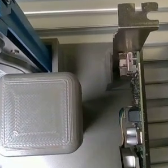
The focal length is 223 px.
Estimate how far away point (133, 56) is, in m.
0.146
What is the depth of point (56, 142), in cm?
7.3
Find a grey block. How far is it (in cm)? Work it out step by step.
Position in the image: (38, 114)
Edge pixels: (37, 73), (40, 155)
Span in the image = sqrt((40 - 37)^2 + (155 - 73)^2) = 82 px
True span: about 2.8 cm
Depth = focal length * true span / span in the image = 223 * 2.8 / 82 = 7.6 cm
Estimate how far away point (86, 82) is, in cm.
22.0
